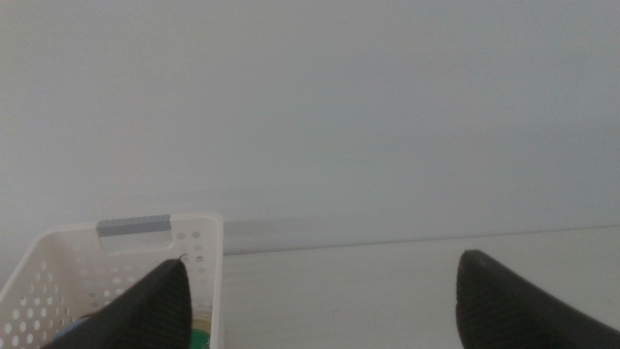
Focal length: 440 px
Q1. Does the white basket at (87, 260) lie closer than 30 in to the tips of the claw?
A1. Yes

